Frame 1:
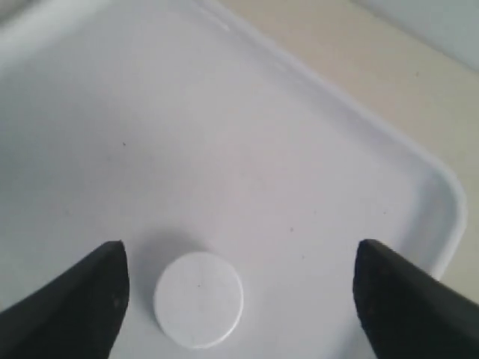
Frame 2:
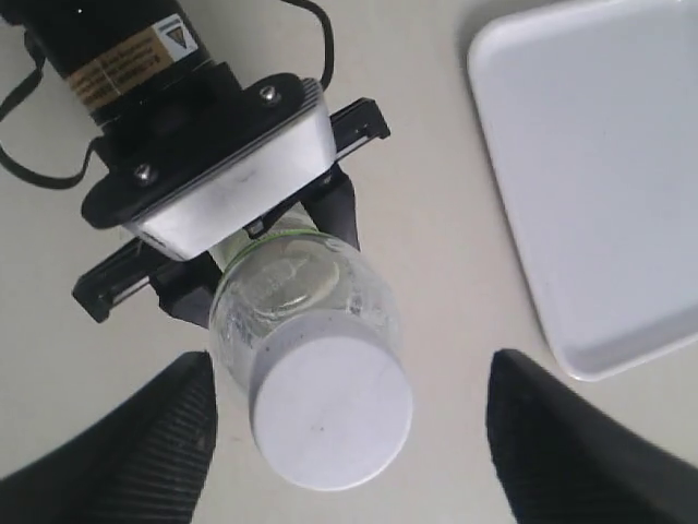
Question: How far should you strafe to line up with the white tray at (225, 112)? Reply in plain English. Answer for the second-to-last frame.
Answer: Close to 8 mm left.

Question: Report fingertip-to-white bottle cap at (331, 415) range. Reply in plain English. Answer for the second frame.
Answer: roughly 10 mm

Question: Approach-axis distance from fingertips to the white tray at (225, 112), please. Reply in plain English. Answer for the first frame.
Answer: Approximately 135 mm.

